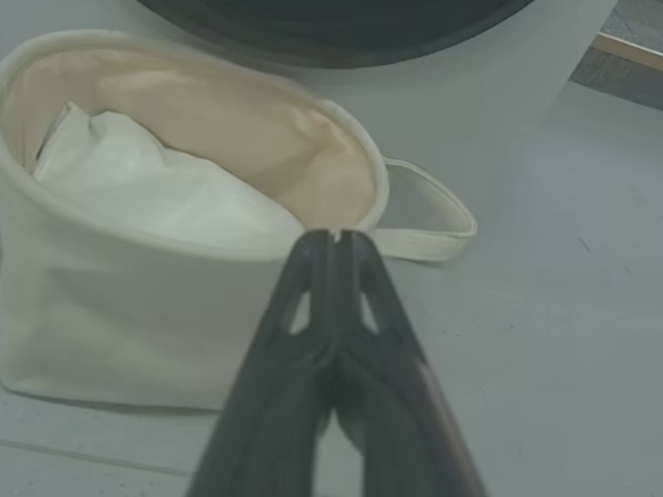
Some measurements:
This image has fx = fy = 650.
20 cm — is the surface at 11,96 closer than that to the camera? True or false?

False.

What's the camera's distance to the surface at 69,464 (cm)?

53.2 cm.

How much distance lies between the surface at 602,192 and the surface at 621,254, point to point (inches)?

5.5 in.

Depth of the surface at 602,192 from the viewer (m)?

1.040 m.

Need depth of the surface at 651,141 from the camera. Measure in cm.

120.9 cm.

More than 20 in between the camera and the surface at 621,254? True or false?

True.

